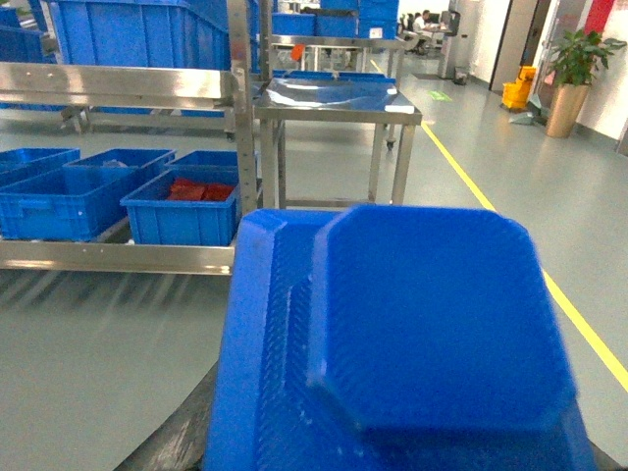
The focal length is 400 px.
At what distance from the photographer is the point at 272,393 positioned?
6.6cm

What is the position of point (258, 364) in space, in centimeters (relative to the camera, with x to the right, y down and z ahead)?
(-1.1, 2.1, 6.9)

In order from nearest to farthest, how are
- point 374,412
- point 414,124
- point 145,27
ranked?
point 374,412 < point 145,27 < point 414,124

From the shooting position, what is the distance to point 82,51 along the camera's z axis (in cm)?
101.6

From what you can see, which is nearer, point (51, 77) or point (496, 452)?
point (496, 452)

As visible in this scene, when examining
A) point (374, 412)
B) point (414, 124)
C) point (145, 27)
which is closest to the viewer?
point (374, 412)

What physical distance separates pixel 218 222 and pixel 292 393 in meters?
1.29

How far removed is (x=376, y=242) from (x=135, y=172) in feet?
5.91

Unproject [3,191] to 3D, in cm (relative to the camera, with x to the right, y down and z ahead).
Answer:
(-107.8, -17.7, 132.8)

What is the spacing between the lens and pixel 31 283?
1.72 meters

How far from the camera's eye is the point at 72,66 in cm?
101.0

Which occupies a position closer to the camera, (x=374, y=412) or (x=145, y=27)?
(x=374, y=412)

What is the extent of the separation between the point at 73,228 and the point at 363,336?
61.12 inches

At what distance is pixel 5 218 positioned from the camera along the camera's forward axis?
134.1 cm

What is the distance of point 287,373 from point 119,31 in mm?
1204

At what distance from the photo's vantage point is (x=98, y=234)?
4.573ft

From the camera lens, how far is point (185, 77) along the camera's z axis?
3.386 feet

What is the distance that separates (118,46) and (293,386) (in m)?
1.21

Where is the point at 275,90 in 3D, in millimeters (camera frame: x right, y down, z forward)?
(-190, -601, 1546)

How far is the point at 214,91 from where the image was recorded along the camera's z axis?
3.450ft

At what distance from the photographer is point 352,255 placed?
6.5 centimetres
